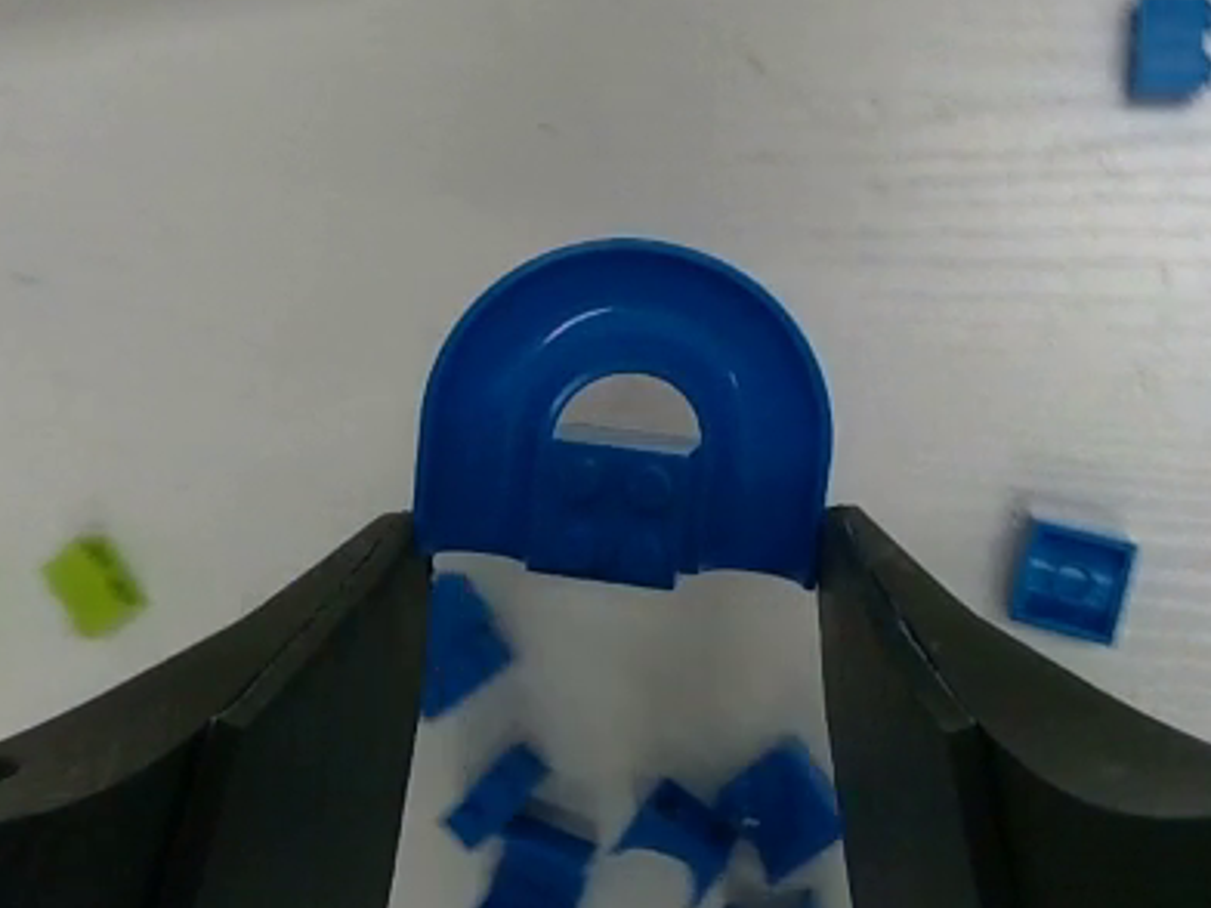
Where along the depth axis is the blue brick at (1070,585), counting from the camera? 18.1 cm
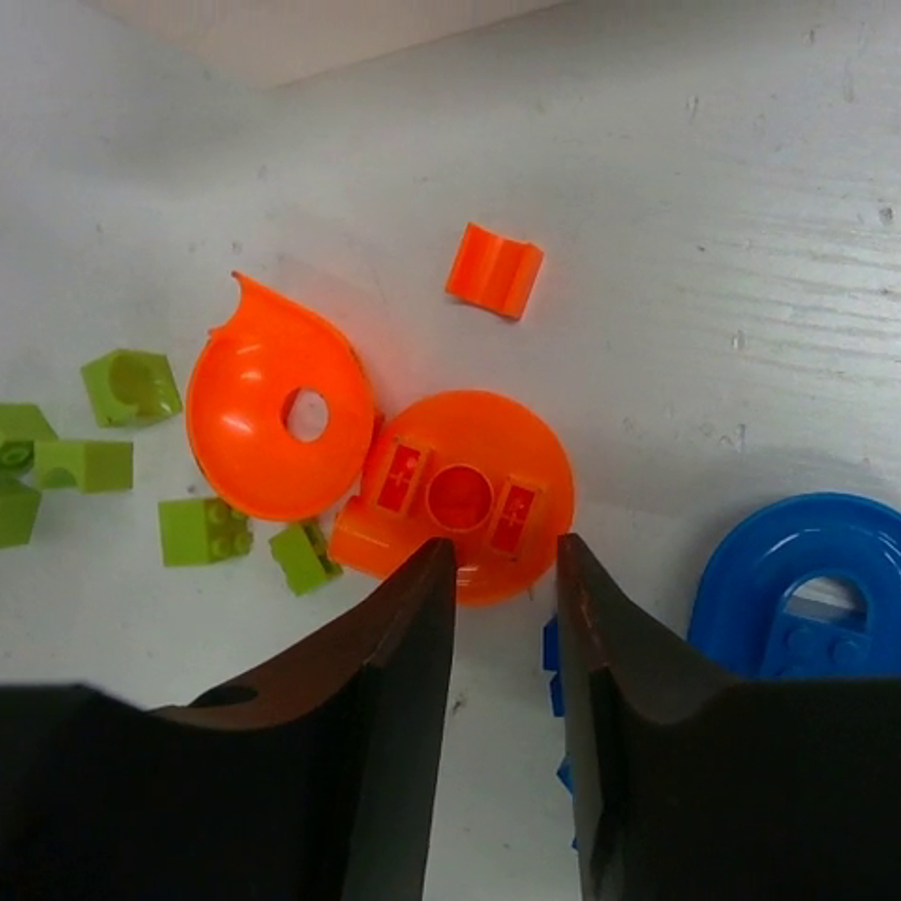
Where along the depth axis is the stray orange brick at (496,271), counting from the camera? 16.1 cm
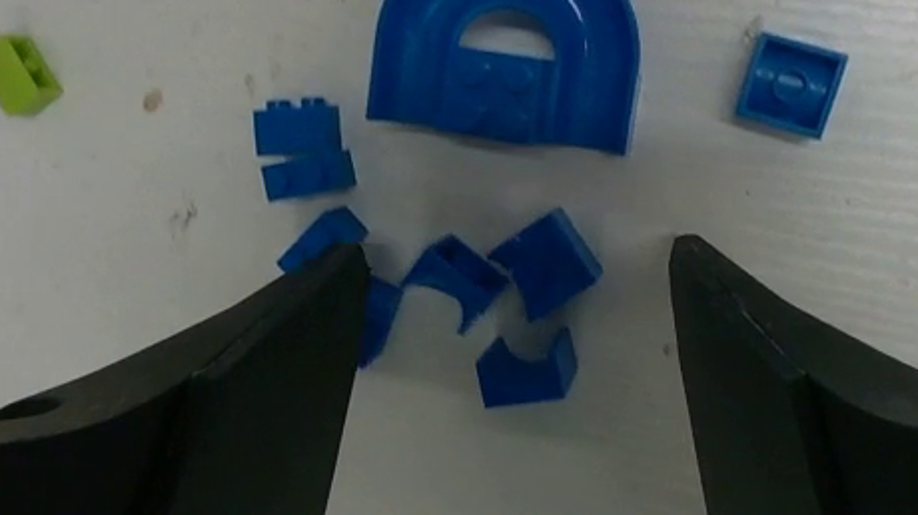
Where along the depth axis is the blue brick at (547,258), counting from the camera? 15.3 cm
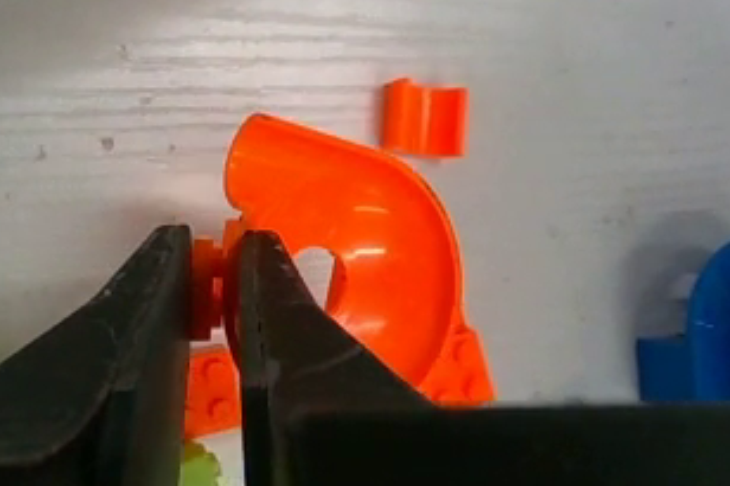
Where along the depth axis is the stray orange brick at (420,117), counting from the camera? 20.7 cm
